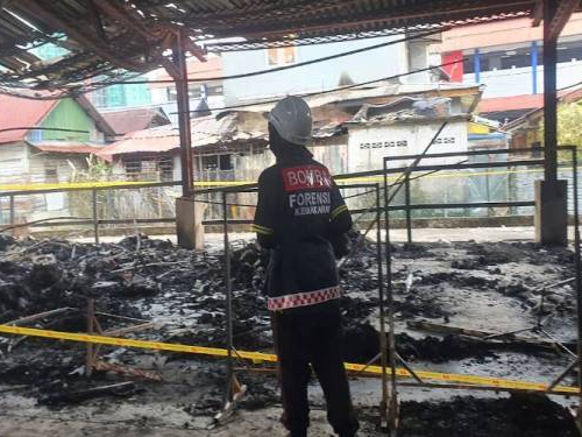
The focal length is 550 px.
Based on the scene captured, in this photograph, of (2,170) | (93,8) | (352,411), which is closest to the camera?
(352,411)

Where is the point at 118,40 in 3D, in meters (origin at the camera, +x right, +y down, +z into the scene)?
(-2.59, -2.67, 8.27)

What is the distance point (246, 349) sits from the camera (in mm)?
4813

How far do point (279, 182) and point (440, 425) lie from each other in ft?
5.68

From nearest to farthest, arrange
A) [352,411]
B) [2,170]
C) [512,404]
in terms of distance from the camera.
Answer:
[352,411] → [512,404] → [2,170]

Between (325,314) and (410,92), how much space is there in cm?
2017

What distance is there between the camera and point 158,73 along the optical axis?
3643 cm

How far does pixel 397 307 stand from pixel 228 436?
3.03 meters

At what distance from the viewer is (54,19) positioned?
6.68m

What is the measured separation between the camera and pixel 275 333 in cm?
299

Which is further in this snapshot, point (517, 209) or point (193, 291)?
point (517, 209)

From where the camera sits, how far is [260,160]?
18700mm

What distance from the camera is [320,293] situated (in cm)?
285

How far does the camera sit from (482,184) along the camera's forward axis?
50.2ft

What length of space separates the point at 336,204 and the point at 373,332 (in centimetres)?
185

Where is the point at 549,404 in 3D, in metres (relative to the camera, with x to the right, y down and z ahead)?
(1.55, 1.11, 3.36)

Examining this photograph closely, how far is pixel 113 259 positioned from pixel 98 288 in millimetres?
2060

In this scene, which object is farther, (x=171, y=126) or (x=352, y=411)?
(x=171, y=126)

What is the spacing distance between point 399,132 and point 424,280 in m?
12.2

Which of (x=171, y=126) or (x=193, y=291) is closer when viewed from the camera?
(x=193, y=291)

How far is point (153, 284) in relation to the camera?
7501 mm

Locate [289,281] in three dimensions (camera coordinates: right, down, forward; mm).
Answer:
(-9, 322, 2846)

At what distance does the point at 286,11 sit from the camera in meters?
7.80
